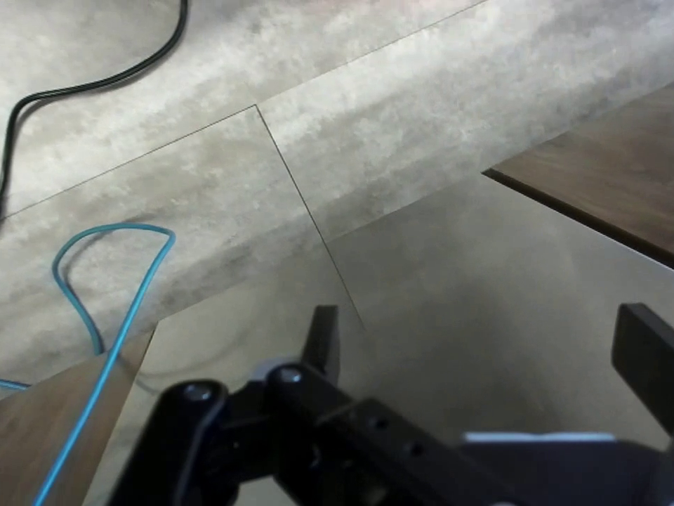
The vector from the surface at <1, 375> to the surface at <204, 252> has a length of four hundred thirty-nine millimetres.
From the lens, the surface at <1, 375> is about one thousand fifteen millimetres away.
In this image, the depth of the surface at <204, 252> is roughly nine hundred eighty-two millimetres.
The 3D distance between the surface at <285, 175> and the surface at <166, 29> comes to two hundred ninety-three millimetres.
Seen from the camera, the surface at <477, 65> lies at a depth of nine hundred eleven millimetres.
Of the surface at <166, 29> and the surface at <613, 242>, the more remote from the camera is the surface at <166, 29>.
